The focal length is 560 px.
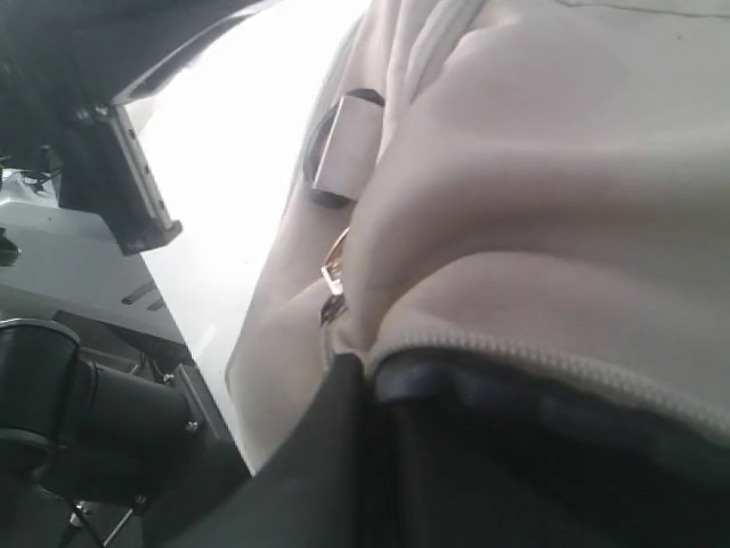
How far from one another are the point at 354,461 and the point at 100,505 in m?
0.476

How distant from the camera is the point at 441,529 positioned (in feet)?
0.199

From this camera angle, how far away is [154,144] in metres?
0.959

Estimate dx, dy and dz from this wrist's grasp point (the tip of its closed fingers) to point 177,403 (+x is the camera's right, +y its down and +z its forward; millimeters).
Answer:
(-162, 99, 368)

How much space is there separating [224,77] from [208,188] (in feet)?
0.836

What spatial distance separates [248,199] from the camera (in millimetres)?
635

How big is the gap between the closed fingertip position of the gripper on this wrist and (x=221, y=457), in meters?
0.373

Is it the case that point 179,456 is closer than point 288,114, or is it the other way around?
point 179,456

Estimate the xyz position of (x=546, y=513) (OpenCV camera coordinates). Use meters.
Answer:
(0.021, 0.030, 0.065)

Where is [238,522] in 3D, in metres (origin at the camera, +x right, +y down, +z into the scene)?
(-0.014, 0.031, 0.064)

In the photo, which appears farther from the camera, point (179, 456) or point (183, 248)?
point (183, 248)

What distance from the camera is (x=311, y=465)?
77mm

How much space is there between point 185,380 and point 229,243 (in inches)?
6.30

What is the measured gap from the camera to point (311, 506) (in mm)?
67

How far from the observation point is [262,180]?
0.630 metres

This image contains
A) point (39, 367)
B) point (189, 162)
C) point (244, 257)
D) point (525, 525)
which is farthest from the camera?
point (189, 162)

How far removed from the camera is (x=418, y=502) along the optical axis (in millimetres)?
66

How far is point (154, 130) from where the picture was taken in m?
0.995

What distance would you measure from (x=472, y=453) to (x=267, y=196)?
54.8cm

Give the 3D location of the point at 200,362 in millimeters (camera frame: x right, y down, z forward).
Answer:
(-156, 108, 540)

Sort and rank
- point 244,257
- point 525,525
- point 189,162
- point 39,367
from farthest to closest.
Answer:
point 189,162 > point 244,257 > point 39,367 > point 525,525

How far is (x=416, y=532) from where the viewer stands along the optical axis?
0.197 ft

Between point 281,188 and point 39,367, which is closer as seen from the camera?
point 39,367

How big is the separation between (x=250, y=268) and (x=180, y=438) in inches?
6.61

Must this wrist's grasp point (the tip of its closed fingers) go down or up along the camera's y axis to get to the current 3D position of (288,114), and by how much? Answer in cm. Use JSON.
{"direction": "up", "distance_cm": 19.4}

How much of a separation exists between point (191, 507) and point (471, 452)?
1.419ft

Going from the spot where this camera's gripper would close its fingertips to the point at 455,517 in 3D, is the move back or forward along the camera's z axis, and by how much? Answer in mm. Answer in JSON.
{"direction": "back", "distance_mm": 57}
